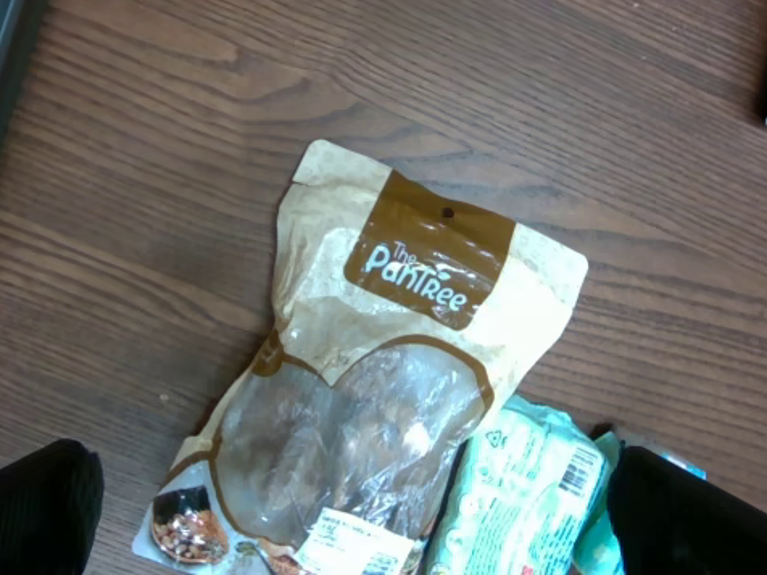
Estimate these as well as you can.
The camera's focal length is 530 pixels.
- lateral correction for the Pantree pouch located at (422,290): right 3.6 cm
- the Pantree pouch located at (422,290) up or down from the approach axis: down
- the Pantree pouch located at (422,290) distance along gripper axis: 15.4 cm
